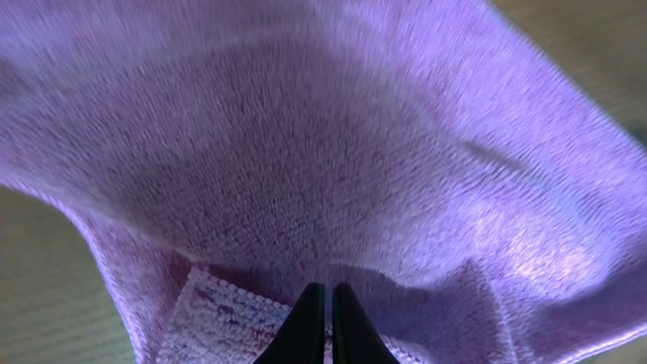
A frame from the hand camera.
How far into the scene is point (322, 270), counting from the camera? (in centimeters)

I'd say 12.0 cm.

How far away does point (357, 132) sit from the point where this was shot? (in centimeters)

Looks like 11.9 cm.

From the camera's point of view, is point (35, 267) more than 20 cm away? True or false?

False.

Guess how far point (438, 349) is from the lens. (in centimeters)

11.8 cm.

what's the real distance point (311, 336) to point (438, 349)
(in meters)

Around 0.074 m, point to point.

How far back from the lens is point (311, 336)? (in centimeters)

Around 6.6 cm.

